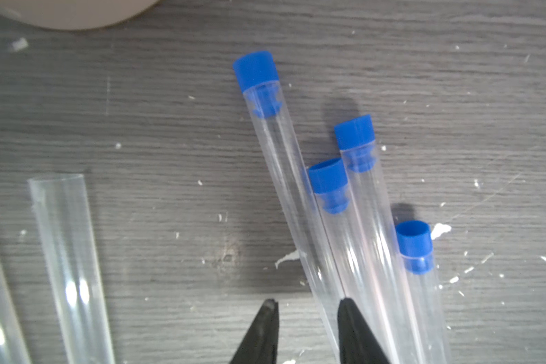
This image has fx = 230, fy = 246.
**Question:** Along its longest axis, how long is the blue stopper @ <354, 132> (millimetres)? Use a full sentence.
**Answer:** The estimate for the length of the blue stopper @ <354, 132> is 14 millimetres.

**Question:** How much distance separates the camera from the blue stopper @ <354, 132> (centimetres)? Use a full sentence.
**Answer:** Measured from the camera, the blue stopper @ <354, 132> is 9.0 centimetres away.

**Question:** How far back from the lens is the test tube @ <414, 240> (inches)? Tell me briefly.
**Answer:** The test tube @ <414, 240> is at a depth of 4.0 inches.

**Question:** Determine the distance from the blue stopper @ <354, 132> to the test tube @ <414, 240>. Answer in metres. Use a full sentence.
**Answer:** The vector from the blue stopper @ <354, 132> to the test tube @ <414, 240> has a length of 0.052 metres.

